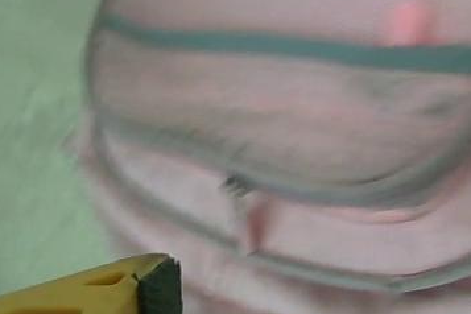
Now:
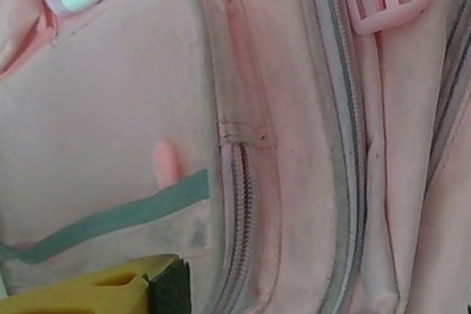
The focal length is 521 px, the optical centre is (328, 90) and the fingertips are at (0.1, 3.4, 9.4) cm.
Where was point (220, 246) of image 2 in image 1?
[463, 130]
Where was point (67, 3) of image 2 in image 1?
out of view
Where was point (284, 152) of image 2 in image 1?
out of view
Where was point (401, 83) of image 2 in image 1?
out of view
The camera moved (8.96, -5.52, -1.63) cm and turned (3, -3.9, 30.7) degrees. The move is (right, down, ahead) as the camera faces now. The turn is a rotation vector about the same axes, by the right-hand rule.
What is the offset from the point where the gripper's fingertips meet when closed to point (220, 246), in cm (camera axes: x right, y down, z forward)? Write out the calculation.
In image 1: (463, 130)
Lens distortion: small
With the camera's turn undone = (463, 130) rotated by (-3, 3.9, -30.7) degrees = (509, 72)
Shift in x = 509 − 220 = 289 px
Pixels from centre = 509 − 328 = 181 px
Depth = (focal length × move right − pixels from centre × move ahead) / shift = (521 × 8.96 − 181 × (-1.63)) / 289 = (4668.16 − (-295.03)) / 289 = 4963.19 / 289 = 17.2 cm
Right of the camera = (x − centre x) × depth / focal length = (220 − 328) × 17.2 / 521 = -3.6 cm
Down from the camera = (y − centre y) × depth / focal length = (246 − 90) × 17.2 / 521 = 5.2 cm
From the fingertips = (right, down, depth) − fingertips = (-3.6, 5.2, 17.2) − (0.1, 3.4, 9.4) = (-3.7, 1.8, 7.8) cm
Would the fingertips close on that exact spot? no
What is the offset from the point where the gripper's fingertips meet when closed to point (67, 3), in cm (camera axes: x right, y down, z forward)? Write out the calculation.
In image 1: out of view, so can't triangulate
Estimated depth ≈ 24.3 cm
Right of the camera = (x − centre x) × depth / focal length = (67 − 328) × 24.3 / 521 = -12.2 cm
Down from the camera = (y − centre y) × depth / focal length = (3 − 90) × 24.3 / 521 = -4.1 cm
From the fingertips = (right, down, depth) − fingertips = (-12.2, -4.1, 24.3) − (0.1, 3.4, 9.4) = (-12.3, -7.5, 14.9) cm
Would the fingertips close on that exact spot? no
